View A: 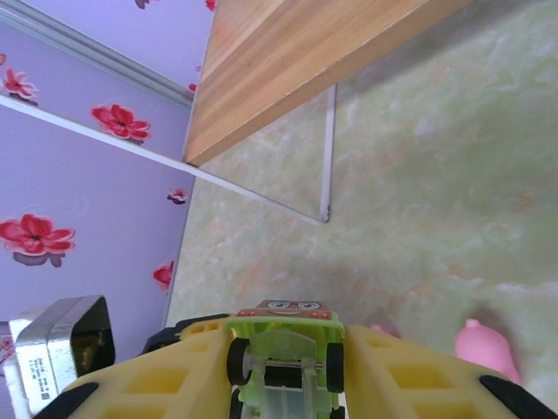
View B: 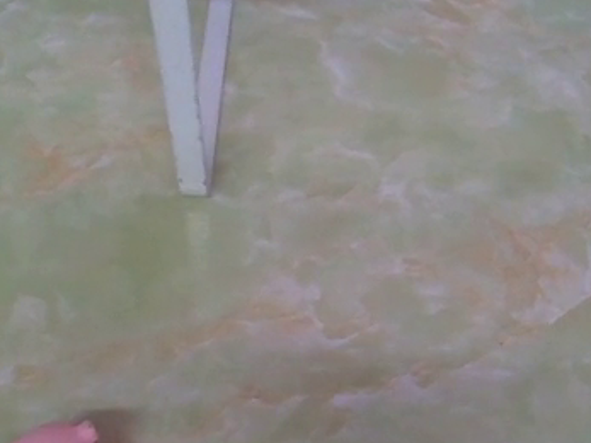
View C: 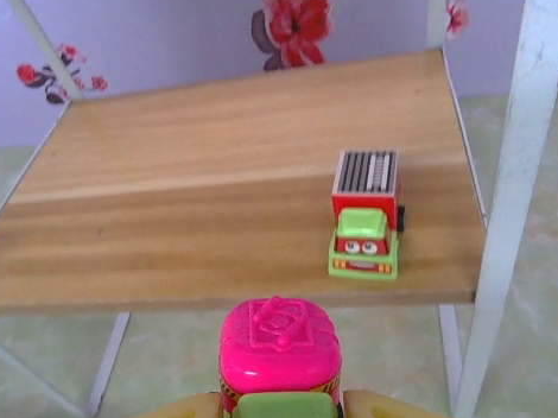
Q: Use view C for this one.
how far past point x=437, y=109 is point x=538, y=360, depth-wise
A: 4.3 cm
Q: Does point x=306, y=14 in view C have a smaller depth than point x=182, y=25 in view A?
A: yes
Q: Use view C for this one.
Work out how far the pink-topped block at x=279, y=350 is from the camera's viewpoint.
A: 9.0 cm
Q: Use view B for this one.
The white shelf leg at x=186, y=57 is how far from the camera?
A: 22.7 cm
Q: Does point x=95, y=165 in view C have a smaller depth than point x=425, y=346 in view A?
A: no
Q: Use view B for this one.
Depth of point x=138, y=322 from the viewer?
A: 25.4 cm
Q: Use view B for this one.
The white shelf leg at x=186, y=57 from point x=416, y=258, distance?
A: 12.2 cm
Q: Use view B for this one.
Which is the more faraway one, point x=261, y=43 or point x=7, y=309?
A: point x=261, y=43
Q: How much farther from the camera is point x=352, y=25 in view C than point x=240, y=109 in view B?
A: 17.2 cm
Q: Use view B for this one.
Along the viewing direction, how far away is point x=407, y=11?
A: 37.6 cm
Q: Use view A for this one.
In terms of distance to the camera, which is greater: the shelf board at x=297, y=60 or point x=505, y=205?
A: point x=505, y=205
